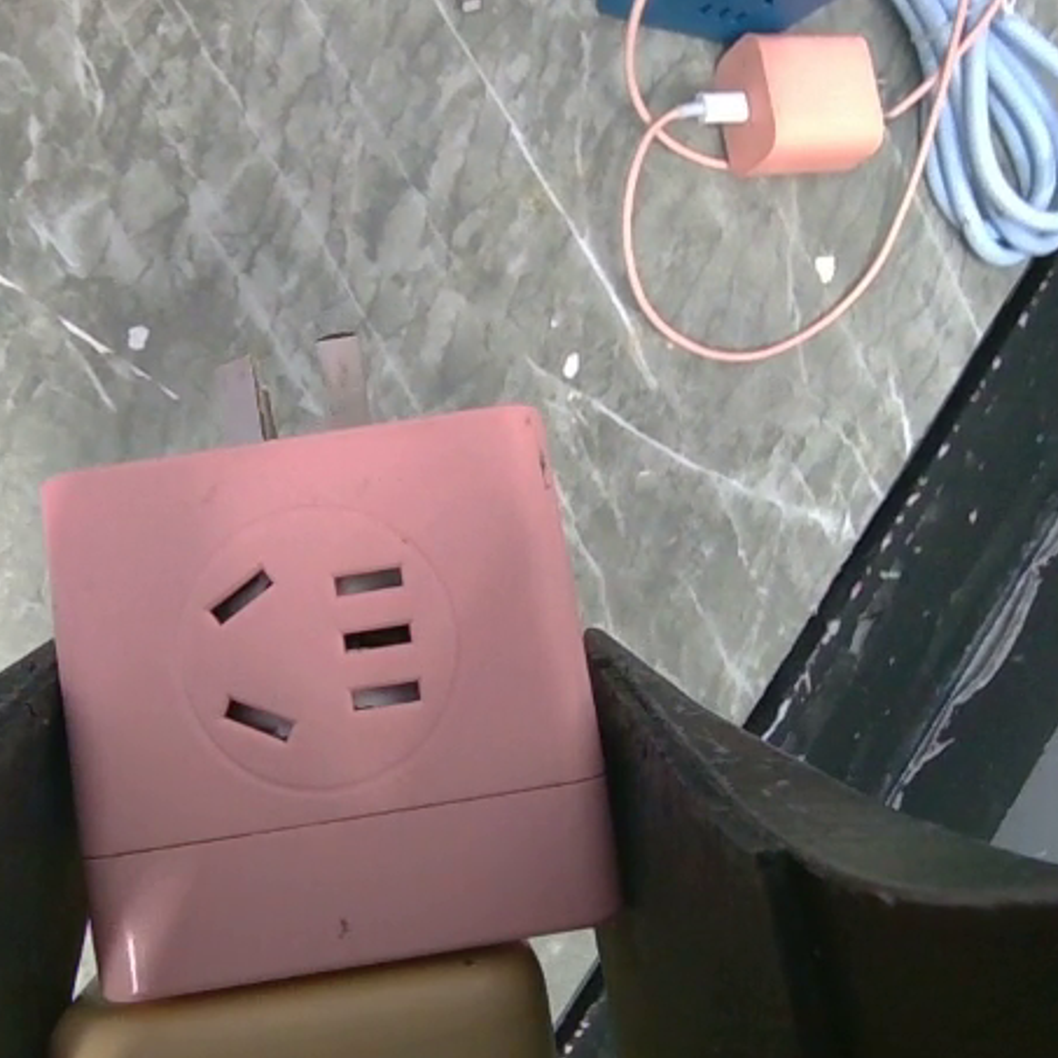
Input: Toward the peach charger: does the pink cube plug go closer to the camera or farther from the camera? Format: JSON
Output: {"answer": "farther"}
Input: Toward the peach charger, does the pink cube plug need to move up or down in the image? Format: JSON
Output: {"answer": "up"}
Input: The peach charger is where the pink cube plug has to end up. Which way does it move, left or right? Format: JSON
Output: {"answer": "right"}
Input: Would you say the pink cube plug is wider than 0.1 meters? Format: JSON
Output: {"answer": false}
